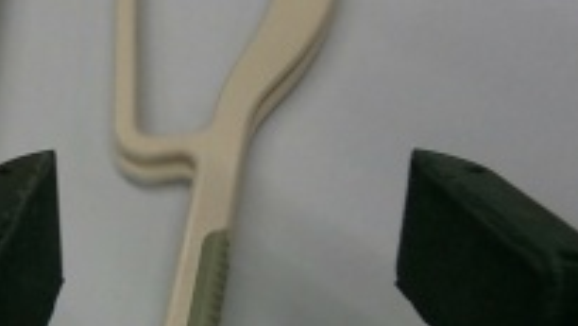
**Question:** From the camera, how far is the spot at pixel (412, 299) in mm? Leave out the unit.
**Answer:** 103

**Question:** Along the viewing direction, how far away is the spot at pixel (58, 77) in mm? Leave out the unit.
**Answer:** 179

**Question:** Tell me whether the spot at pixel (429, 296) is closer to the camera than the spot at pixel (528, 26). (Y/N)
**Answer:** Y

